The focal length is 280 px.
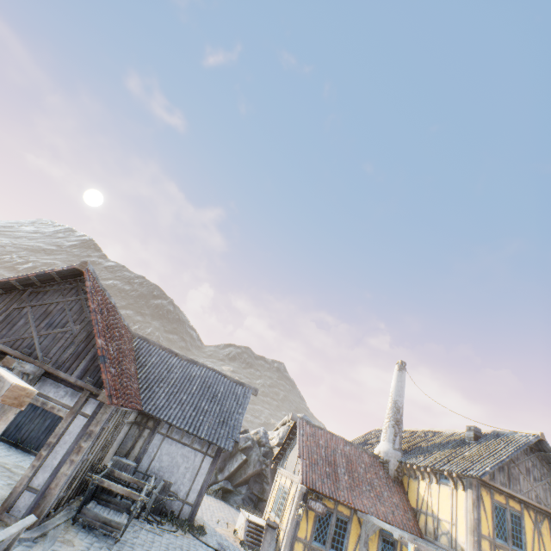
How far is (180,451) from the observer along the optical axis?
12188 mm

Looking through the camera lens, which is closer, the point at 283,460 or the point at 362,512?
the point at 362,512

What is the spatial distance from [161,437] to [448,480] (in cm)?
1373

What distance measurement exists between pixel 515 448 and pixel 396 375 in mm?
7103

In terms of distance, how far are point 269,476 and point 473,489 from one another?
12888mm

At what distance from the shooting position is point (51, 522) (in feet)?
22.9

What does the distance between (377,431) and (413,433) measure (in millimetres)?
4254

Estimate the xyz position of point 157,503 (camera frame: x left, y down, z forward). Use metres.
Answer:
(4.69, 9.01, 10.91)

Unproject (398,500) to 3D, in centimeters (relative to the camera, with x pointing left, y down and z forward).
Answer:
(-643, 1180, 1444)

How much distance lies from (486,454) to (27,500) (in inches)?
689

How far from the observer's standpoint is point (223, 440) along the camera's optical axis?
12180mm

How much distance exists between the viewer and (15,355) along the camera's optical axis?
7.58 metres

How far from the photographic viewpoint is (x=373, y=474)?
15.3 meters

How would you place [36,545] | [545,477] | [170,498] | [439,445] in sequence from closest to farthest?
[36,545], [170,498], [545,477], [439,445]

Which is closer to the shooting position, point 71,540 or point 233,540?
point 71,540

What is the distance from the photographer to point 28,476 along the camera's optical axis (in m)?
6.78

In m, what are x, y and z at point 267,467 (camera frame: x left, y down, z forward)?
(0.60, 14.14, 20.25)

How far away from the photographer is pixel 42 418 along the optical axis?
461 inches

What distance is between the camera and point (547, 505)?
12383mm

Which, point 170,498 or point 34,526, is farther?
point 170,498

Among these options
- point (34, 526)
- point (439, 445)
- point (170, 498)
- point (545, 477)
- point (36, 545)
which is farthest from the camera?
point (439, 445)

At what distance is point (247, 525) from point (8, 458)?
33.1 feet

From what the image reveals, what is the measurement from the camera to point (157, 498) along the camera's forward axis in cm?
1096
